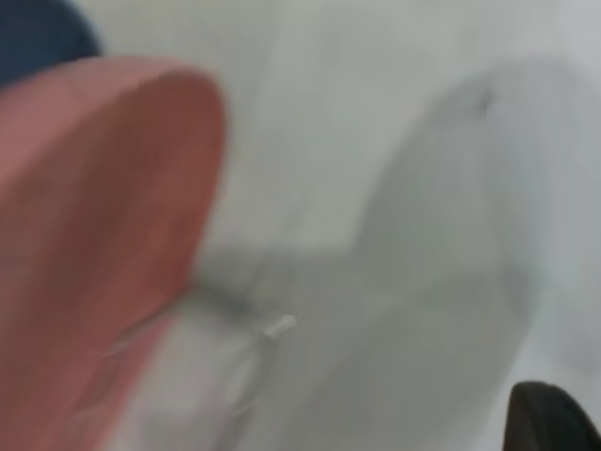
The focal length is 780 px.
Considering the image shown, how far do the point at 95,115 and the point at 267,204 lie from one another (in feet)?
0.491

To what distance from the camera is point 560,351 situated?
312 mm

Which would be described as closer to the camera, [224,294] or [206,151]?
[206,151]

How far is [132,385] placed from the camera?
0.304m

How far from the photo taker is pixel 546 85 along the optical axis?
12.62 inches

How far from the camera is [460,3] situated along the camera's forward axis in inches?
12.71

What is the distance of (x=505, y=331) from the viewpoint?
31.2 cm

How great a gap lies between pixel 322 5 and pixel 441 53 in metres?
0.051

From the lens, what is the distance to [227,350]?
30.8 centimetres

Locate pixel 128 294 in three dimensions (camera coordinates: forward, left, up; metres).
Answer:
(0.279, 0.061, -0.025)

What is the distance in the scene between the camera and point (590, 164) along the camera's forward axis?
0.318 meters

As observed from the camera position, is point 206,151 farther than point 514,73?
No

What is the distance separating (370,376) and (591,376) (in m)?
0.087

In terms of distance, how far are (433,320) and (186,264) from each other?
10.0 cm

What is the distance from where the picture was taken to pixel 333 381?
308mm

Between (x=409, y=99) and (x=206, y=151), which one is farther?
(x=409, y=99)

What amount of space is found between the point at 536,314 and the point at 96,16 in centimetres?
21.1

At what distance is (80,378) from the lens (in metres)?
0.275

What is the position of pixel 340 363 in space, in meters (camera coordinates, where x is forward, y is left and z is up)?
(0.309, -0.016, -0.055)

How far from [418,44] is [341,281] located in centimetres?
10.0

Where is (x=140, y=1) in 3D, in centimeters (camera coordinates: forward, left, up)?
(31.8, 6.4, 8.9)
